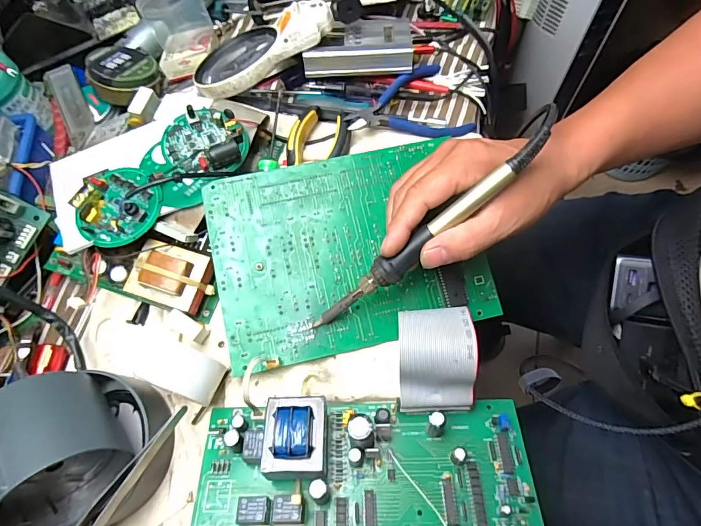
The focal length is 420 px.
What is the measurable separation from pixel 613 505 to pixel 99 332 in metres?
0.479

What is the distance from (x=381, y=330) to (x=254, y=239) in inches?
4.96

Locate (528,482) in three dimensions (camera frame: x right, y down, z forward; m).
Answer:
(0.119, 0.148, 0.285)

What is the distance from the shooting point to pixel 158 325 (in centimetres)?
36.4

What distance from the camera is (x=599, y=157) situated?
30.4 cm

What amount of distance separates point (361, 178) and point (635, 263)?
9.43 inches

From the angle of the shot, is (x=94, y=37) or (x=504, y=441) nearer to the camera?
(x=504, y=441)

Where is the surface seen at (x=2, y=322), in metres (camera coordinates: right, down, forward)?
(-0.300, 0.051, 0.366)

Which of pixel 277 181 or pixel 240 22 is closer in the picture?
pixel 277 181

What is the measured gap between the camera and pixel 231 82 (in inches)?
15.33

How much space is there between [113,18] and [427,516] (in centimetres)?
61.4

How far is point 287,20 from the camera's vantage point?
402 mm

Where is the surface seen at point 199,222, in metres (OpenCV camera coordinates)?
(-0.126, -0.034, 0.353)

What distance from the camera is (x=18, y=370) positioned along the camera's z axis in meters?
0.316

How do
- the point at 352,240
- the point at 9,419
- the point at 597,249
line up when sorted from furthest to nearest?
the point at 597,249, the point at 352,240, the point at 9,419

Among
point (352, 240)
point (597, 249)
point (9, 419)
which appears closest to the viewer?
point (9, 419)

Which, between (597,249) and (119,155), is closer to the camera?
(119,155)

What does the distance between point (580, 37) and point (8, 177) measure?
79.0cm

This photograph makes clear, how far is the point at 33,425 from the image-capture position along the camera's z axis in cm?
25.8

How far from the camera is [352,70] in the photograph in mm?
410

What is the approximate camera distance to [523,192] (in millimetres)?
284

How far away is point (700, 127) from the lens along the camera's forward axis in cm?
30.8

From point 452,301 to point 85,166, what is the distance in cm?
33.3
